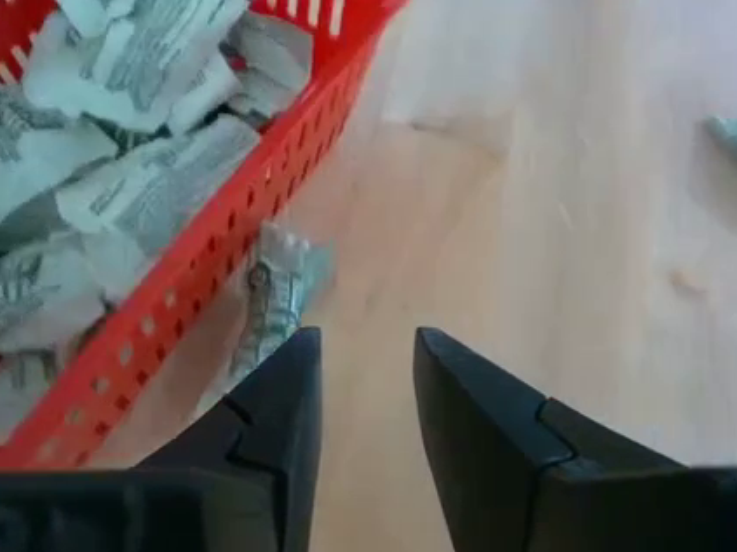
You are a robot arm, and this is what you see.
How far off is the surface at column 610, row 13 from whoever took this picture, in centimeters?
~21.9 cm
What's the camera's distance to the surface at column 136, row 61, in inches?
~5.3 in
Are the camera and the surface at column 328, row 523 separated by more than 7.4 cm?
yes
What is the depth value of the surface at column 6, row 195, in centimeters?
~12.1 cm
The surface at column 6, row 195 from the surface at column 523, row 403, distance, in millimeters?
~116 mm
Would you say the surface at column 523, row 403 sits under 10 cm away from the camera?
yes
